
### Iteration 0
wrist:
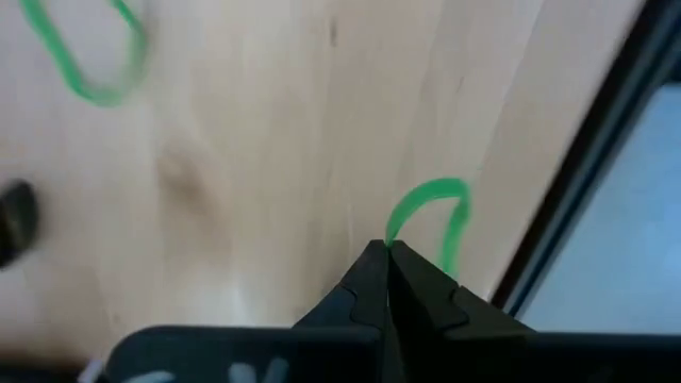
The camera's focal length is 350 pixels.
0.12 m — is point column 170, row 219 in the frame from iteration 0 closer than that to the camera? No

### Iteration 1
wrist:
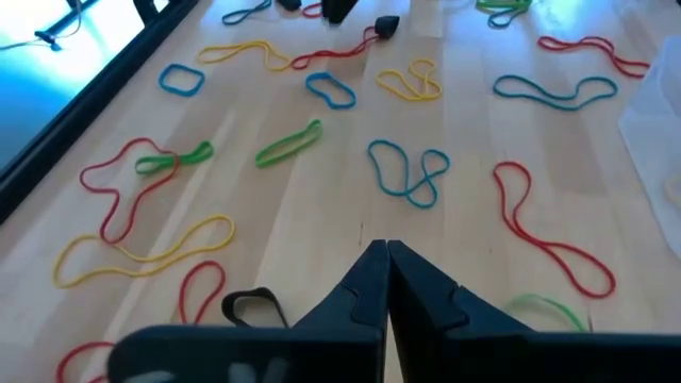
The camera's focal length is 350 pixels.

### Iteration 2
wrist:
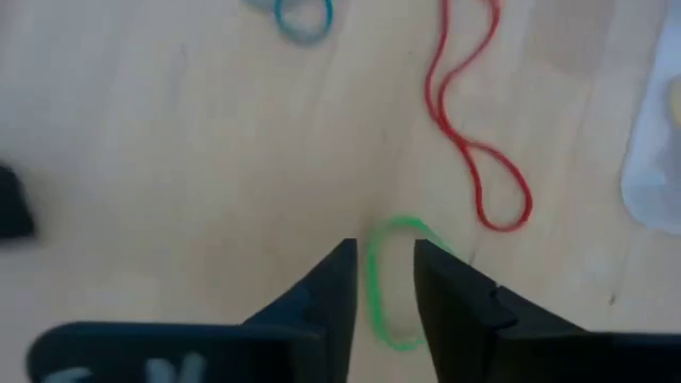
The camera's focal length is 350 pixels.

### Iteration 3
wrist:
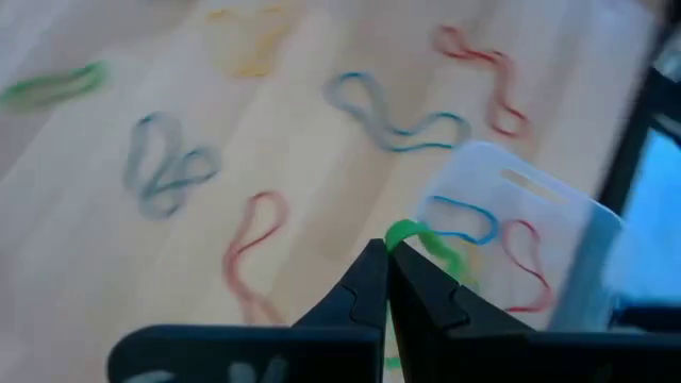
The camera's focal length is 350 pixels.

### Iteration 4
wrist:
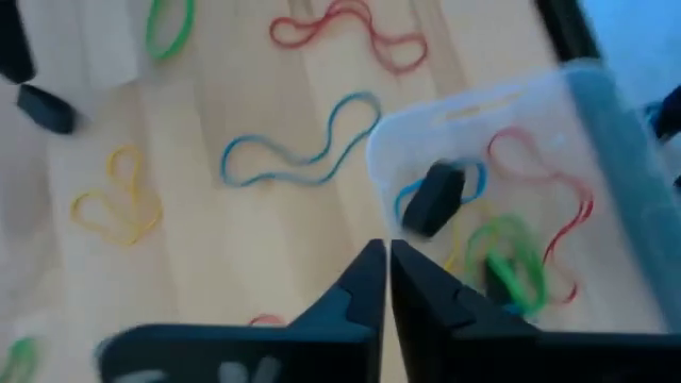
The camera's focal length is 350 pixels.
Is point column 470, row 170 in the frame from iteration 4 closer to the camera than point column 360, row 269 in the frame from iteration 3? No

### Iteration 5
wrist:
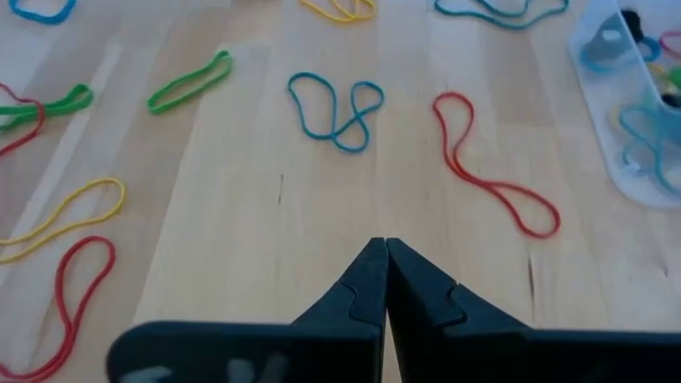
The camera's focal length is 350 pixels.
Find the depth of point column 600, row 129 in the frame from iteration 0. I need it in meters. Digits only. 0.192
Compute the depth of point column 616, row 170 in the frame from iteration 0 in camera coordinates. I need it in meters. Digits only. 0.203
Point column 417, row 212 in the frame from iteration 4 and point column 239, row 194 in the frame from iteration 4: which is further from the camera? point column 239, row 194 in the frame from iteration 4
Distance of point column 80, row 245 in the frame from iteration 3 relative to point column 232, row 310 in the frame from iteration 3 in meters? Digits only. 0.133
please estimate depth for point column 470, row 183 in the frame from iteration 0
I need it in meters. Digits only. 0.208
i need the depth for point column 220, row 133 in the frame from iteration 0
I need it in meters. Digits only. 0.192
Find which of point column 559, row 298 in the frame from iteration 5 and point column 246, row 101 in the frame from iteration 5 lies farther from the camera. point column 246, row 101 in the frame from iteration 5
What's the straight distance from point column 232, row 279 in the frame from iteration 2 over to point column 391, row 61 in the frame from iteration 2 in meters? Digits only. 0.131
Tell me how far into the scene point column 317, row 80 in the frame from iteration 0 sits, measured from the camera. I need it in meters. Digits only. 0.180
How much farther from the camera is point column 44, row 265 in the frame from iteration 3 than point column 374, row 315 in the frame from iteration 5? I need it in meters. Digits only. 0.208
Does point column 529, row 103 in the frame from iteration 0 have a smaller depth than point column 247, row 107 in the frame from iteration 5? Yes
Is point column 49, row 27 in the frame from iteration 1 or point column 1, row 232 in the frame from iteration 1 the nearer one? point column 1, row 232 in the frame from iteration 1
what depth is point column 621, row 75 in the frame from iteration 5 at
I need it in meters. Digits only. 0.287
